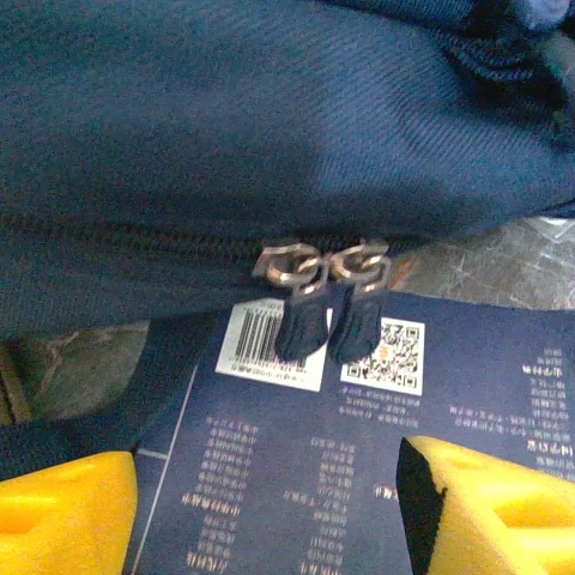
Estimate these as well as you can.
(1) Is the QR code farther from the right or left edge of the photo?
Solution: Left
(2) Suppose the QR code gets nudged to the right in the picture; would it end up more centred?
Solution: No
